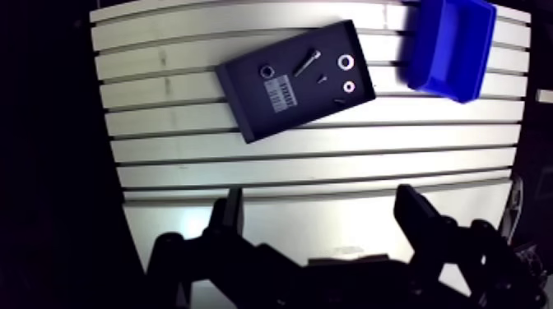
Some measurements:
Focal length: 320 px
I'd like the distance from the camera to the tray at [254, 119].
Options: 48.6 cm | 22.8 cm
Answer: 48.6 cm
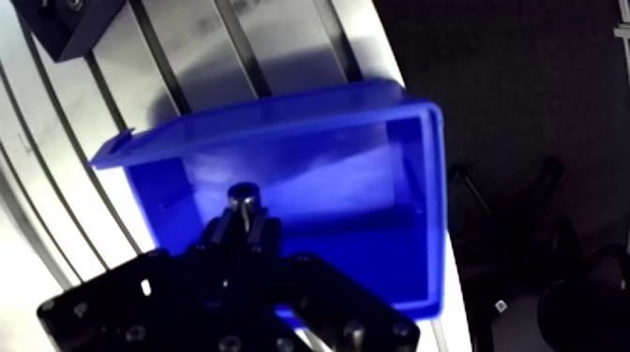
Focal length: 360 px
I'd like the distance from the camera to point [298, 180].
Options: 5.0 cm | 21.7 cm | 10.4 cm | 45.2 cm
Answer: 21.7 cm
